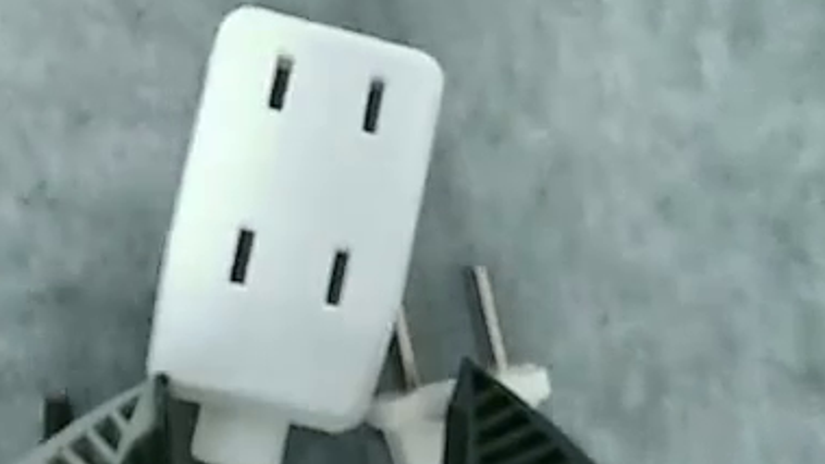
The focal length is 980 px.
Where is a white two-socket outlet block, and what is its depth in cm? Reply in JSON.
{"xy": [297, 221], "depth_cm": 12.3}
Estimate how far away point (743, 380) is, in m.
0.150
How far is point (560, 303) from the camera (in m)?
0.147
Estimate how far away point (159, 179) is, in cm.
14.0
